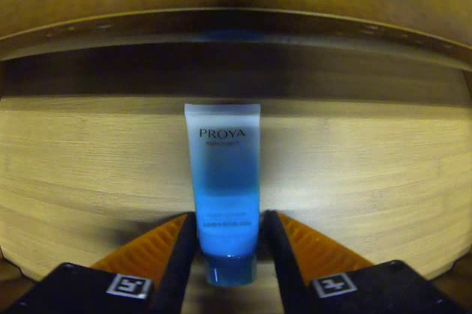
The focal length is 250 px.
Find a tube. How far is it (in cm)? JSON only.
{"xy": [223, 180], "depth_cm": 11.5}
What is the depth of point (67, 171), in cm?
13.7
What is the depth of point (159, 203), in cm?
13.4
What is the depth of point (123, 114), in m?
0.14
